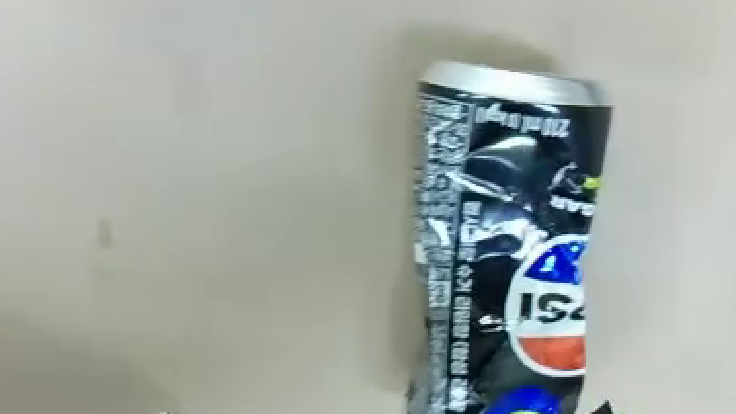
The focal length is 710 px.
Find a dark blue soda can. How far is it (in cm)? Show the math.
Position in the image: (502, 272)
Endpoints: (416, 267), (583, 284)
Size in pixels = √((583 - 416)² + (284 - 267)²) = 168 px
Real size ≈ 4.4 cm
Depth = focal length × real size / size in pixels = 710 × 4.4 / 168 = 18.6 cm
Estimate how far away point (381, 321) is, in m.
0.23
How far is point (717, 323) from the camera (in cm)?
23.2
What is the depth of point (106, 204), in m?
0.21
